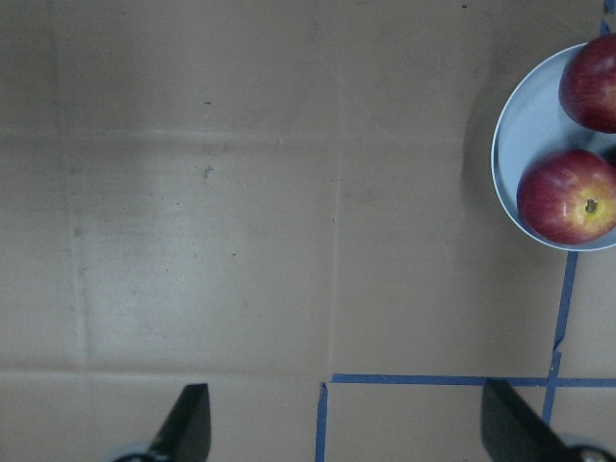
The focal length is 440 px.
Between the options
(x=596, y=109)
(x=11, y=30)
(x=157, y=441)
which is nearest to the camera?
(x=157, y=441)

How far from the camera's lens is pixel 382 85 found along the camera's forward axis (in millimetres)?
398

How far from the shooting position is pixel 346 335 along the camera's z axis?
44.6cm

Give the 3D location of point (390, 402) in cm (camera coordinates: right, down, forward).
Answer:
(7.9, 18.2, 46.3)

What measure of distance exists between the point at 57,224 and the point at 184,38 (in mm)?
209

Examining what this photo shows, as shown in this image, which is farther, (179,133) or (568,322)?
(568,322)

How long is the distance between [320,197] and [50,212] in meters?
0.253

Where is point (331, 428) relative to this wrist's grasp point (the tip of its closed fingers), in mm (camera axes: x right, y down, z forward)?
(8, 151, 308)

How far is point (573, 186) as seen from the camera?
1.150 ft

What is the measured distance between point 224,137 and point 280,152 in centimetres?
5.2

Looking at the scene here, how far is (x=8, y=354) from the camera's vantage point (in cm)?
44.3

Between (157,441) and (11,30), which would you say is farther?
(11,30)

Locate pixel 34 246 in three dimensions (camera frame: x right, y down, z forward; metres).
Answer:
(-0.266, 0.018, 0.421)

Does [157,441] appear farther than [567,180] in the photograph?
No

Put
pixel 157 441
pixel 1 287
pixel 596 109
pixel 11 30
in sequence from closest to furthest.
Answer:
pixel 157 441 → pixel 596 109 → pixel 11 30 → pixel 1 287

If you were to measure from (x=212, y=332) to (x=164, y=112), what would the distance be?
0.215 meters

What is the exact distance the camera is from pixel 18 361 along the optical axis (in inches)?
17.53

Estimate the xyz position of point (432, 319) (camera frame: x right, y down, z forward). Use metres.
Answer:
(0.119, 0.091, 0.444)

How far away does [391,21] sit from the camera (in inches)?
15.23

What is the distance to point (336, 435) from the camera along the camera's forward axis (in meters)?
0.469

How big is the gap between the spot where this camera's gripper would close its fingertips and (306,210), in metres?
0.272

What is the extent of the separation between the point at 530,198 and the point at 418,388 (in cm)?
22.1

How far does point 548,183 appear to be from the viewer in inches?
14.27

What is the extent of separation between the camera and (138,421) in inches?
18.19

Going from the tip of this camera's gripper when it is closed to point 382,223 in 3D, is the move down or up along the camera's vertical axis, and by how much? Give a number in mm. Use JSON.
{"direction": "up", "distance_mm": 64}

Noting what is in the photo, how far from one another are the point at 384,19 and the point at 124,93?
23.8 cm

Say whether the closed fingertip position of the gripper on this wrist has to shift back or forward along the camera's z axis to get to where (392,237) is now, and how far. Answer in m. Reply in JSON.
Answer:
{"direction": "forward", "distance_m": 0.267}
